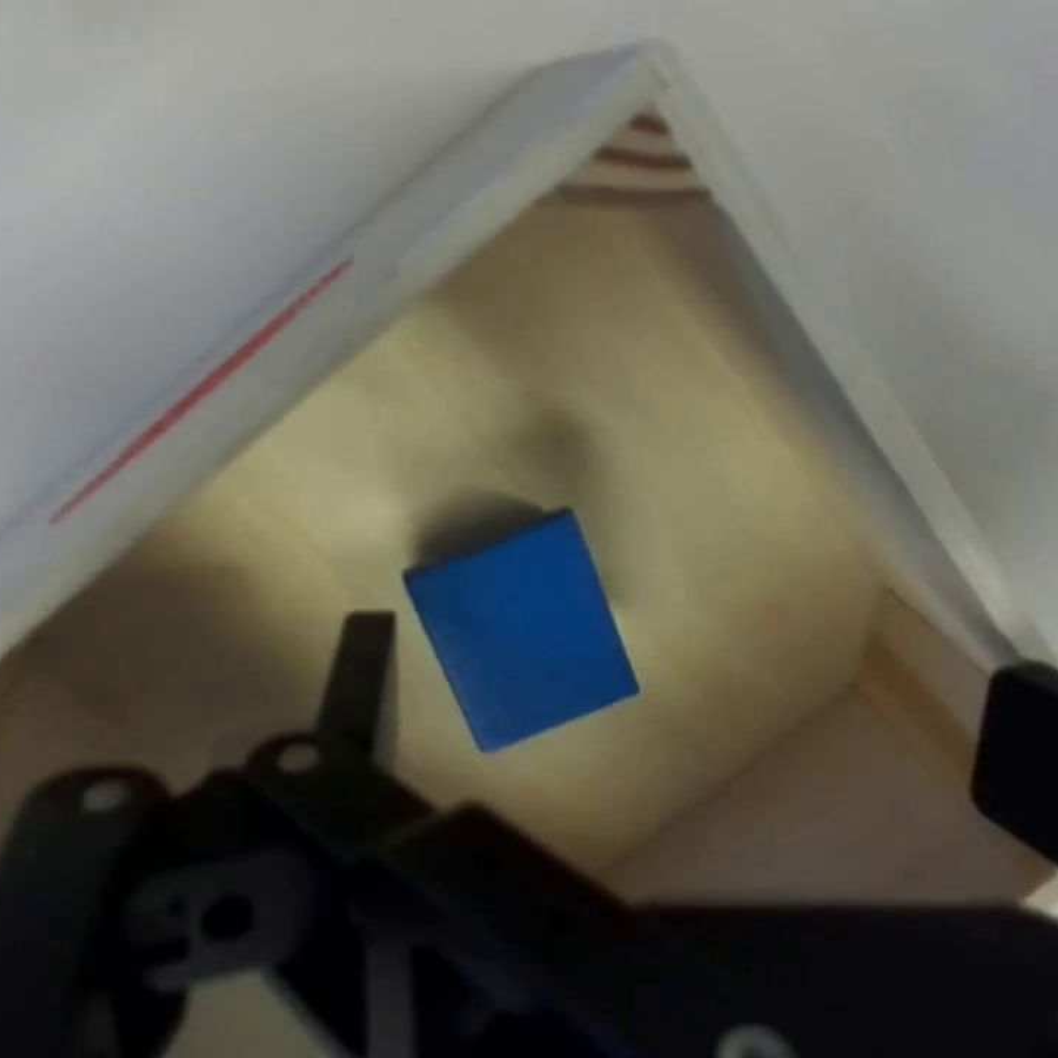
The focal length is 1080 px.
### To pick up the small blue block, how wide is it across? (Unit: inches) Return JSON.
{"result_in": 1.1}

